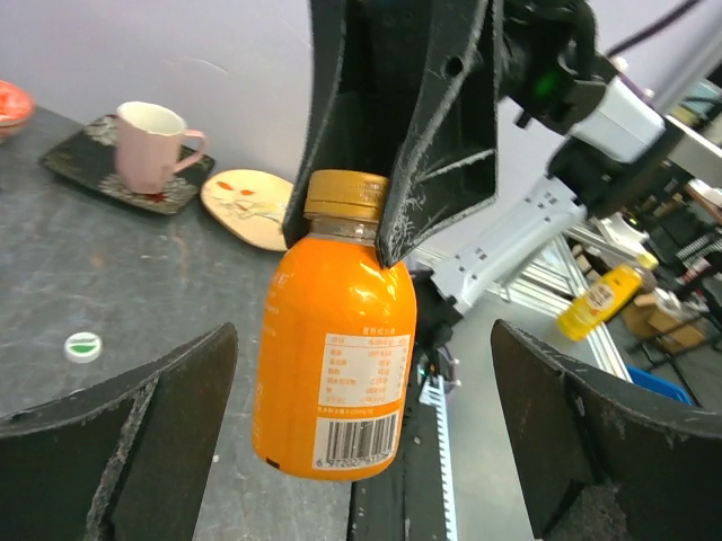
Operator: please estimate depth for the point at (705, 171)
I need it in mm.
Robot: 973 mm
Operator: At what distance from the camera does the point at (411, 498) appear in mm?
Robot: 502 mm
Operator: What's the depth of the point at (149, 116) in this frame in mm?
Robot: 612 mm
